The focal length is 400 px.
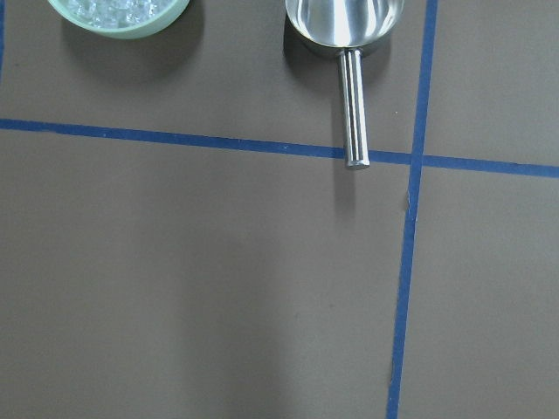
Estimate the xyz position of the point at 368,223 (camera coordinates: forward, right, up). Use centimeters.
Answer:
(36.5, 7.9, -1.4)

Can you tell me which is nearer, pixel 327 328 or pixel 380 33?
pixel 380 33

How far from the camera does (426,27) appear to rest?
364mm

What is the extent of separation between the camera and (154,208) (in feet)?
1.23

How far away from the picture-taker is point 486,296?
1.176ft

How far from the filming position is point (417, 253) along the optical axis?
362 mm

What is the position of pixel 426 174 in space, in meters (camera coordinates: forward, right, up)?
(0.362, 0.131, 0.031)

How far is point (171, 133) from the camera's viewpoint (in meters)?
0.38

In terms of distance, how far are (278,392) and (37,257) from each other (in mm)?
258

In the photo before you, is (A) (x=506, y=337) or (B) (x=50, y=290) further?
(B) (x=50, y=290)

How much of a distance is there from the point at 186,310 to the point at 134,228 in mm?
90

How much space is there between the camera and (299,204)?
368 millimetres

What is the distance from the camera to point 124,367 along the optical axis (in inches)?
14.83

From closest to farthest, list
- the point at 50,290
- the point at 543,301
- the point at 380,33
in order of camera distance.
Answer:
the point at 380,33 < the point at 543,301 < the point at 50,290

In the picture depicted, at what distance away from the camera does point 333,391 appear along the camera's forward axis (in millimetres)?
365

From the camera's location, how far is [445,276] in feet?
1.18

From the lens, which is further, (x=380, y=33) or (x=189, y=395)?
(x=189, y=395)

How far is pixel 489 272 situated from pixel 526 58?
195 millimetres

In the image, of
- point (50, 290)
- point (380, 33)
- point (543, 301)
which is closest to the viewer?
point (380, 33)

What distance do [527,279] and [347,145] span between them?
20.5 cm

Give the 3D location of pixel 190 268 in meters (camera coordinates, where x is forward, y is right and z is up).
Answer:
(0.374, -0.083, -0.056)

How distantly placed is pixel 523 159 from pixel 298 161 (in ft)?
0.66

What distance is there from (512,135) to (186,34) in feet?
1.02
